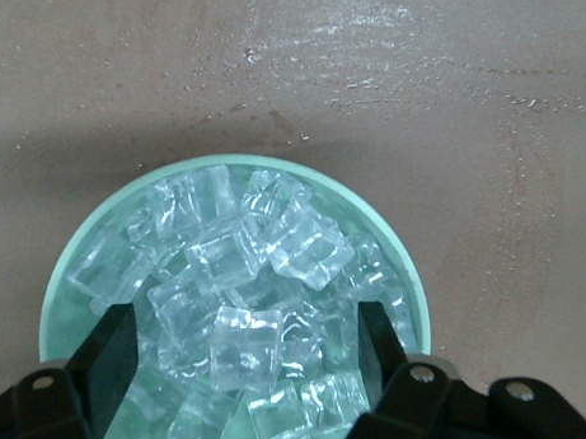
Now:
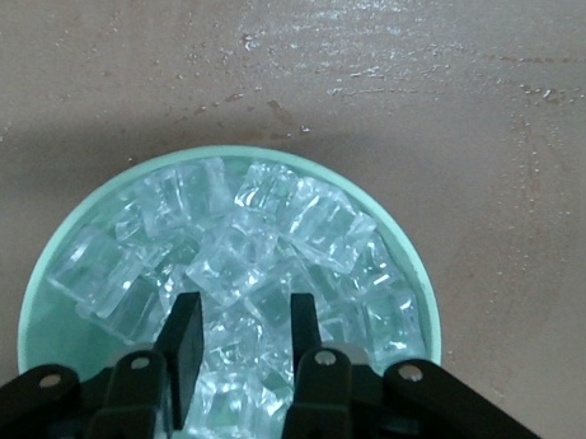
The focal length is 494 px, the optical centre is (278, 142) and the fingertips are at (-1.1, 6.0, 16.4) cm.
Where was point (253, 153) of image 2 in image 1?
[255, 161]
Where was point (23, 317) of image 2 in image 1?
[44, 313]
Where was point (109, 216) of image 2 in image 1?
[122, 219]
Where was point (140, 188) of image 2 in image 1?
[151, 193]
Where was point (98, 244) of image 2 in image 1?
[112, 246]
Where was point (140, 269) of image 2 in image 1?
[151, 268]
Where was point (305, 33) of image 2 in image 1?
[304, 47]
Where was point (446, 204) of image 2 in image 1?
[438, 207]
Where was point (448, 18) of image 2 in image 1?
[438, 33]
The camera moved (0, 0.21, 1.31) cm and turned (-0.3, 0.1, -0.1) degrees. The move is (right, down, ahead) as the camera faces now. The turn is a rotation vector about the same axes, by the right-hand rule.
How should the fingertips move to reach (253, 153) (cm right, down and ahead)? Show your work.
In image 1: (255, 161)
Lens distortion: small
With the camera's turn undone = (255, 161) rotated by (0.3, -0.1, 0.1) degrees = (254, 158)
Parallax in y = 158 - 153 = 5 px, too small to triangulate
Depth by eye ≈ 14.7 cm
Right of the camera = (x - centre x) · depth / focal length = (253 - 278) · 14.7 / 494 = -0.7 cm
Down from the camera = (y - centre y) · depth / focal length = (153 - 142) · 14.7 / 494 = 0.3 cm
Offset = (right, down, depth) - fingertips = (-0.7, 0.3, 14.7) - (-1.1, 6.0, 16.4) = (0.4, -5.7, -1.7) cm
Is that point where the fingertips would close? no
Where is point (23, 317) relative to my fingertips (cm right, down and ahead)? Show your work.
In image 1: (44, 313)
Lens distortion: small
With the camera's turn undone = (44, 313) rotated by (0.3, -0.1, 0.1) degrees = (43, 310)
Parallax in x = 43 - 23 = 20 px
Pixels from centre = 43 - 278 = -235 px
Depth = (focal length · move right - pixels from centre · move ahead) / parallax = (494 · 0 - (-235) · 1.31) / 20 = (0 - (-307.85)) / 20 = 307.85 / 20 = 15.4 cm
Right of the camera ≈ -8.1 cm
Down from the camera ≈ 5.5 cm
Offset = (right, down, depth) - fingertips = (-8.1, 5.5, 15.4) - (-1.1, 6.0, 16.4) = (-7.0, -0.5, -1.0) cm
Is that point where the fingertips would close? no
